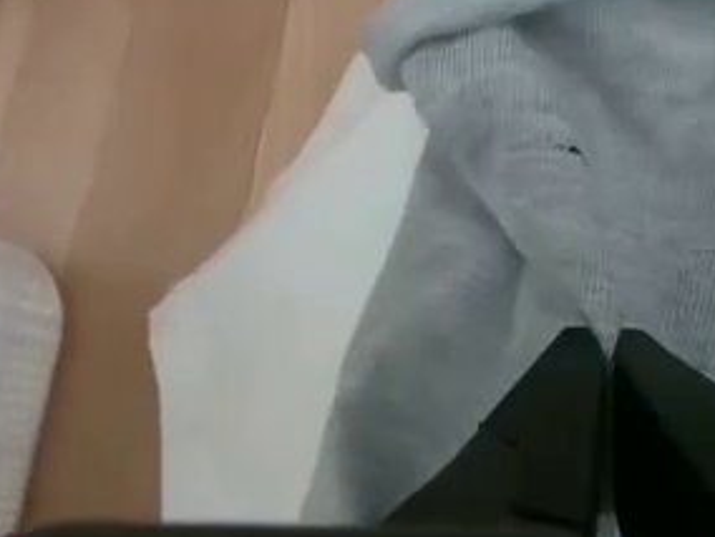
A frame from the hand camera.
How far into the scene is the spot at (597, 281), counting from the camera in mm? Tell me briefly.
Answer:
That's 115 millimetres.
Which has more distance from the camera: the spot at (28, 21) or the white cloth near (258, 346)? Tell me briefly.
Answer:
The spot at (28, 21), by depth.
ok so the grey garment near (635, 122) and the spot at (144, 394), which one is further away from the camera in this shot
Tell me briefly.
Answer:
The more distant is the spot at (144, 394).
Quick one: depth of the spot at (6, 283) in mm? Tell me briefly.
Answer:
I'd estimate 197 millimetres.
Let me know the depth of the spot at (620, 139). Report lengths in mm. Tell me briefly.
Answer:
Looks like 120 millimetres.
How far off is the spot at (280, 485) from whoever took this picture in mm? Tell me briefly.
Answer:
About 178 millimetres.
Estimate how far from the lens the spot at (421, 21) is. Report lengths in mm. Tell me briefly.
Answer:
Around 129 millimetres.
